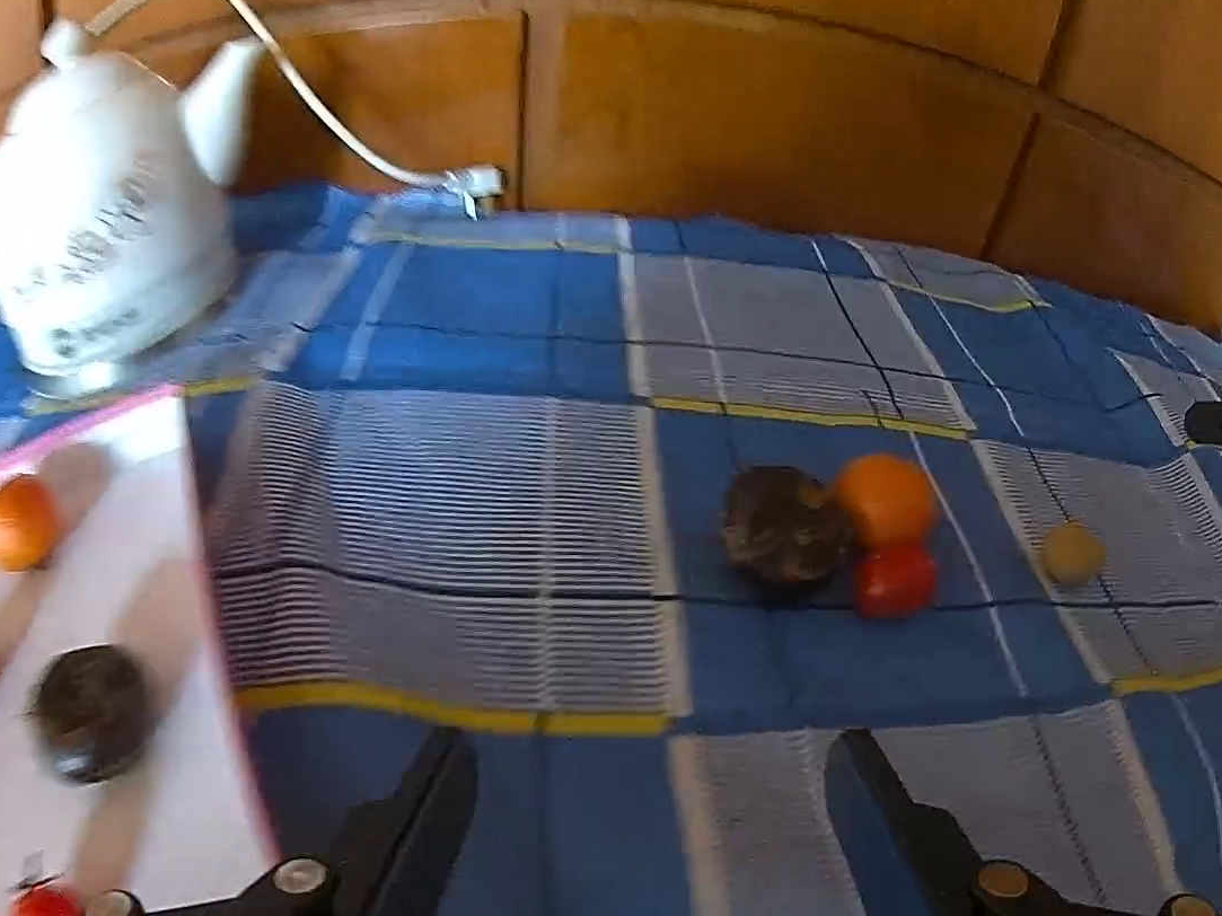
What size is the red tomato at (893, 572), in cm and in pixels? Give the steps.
True size ≈ 2.6 cm
Edges: (892, 547), (897, 618)
Size in pixels = √((897 − 892)² + (618 − 547)²) = 71 px
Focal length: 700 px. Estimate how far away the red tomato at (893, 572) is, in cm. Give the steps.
Depth = focal length × true size / size in pixels = 700 × 2.6 / 71 = 25.6 cm
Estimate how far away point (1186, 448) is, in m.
0.34
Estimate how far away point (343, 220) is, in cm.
40.5
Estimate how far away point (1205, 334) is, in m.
0.56
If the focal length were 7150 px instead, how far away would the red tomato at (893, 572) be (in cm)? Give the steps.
Depth = focal length × true size / size in pixels = 7150 × 2.6 / 71 = 261.8 cm
